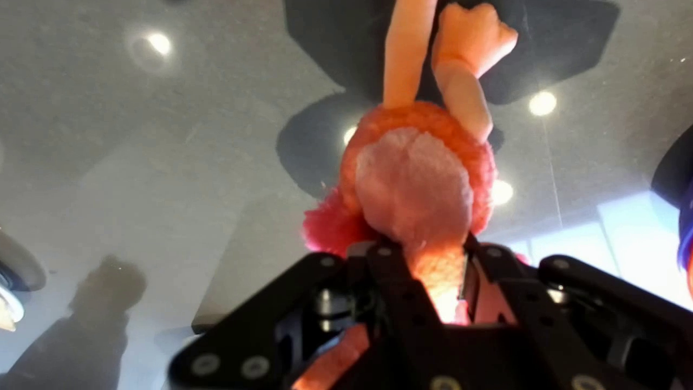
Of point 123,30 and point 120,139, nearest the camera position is point 123,30.
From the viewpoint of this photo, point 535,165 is twenty-three centimetres away.
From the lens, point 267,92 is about twenty-two centimetres away.
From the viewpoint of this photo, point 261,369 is eight centimetres away.
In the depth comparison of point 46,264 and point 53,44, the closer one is point 53,44.
